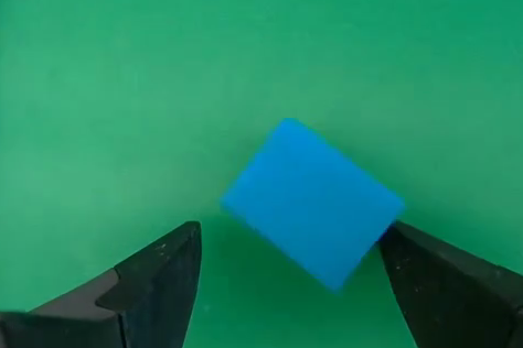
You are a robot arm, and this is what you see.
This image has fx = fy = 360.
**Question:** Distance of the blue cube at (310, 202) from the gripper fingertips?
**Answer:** About 0.8 inches.

